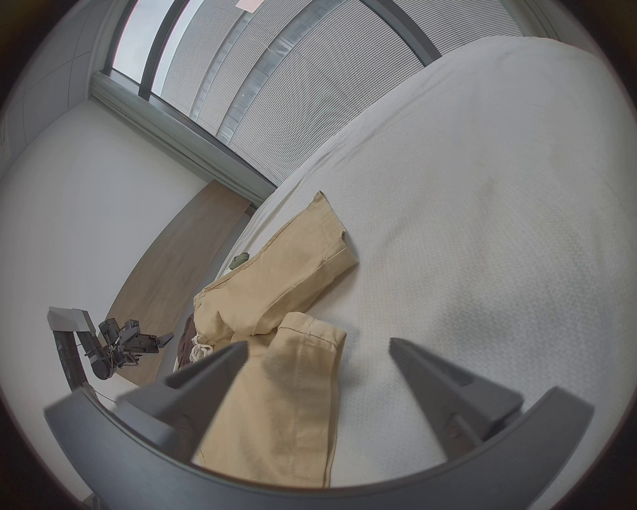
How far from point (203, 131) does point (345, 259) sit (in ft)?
5.354

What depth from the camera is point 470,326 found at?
2.34 inches

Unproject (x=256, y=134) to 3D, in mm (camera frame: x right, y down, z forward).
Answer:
(-440, -872, 1046)

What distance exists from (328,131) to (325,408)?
1.254 meters

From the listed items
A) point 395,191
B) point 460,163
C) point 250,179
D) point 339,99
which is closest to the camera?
point 460,163

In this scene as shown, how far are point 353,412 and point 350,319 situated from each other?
61 millimetres

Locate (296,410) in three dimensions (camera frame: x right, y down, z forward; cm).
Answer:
(-1.2, 9.0, 7.9)

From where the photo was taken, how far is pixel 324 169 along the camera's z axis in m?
0.436

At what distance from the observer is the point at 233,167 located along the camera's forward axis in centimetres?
113.4

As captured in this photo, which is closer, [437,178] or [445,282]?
[445,282]

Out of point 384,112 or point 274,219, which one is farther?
point 274,219

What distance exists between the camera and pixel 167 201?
986 mm

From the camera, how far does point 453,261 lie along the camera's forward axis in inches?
3.25

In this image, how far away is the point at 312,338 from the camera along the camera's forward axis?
0.095 metres

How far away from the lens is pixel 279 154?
3.742 ft

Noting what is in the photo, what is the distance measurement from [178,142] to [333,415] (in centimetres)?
167.8

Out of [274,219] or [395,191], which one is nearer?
[395,191]

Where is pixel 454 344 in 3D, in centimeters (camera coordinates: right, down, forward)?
(6.3, 4.1, 6.1)

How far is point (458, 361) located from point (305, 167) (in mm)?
937

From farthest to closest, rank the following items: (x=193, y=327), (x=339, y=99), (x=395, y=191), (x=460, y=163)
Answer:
(x=339, y=99) > (x=193, y=327) > (x=395, y=191) > (x=460, y=163)

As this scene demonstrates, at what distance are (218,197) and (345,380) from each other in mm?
1476

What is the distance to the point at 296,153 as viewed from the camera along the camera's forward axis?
111.5 centimetres

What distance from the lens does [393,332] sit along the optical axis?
8.9 cm
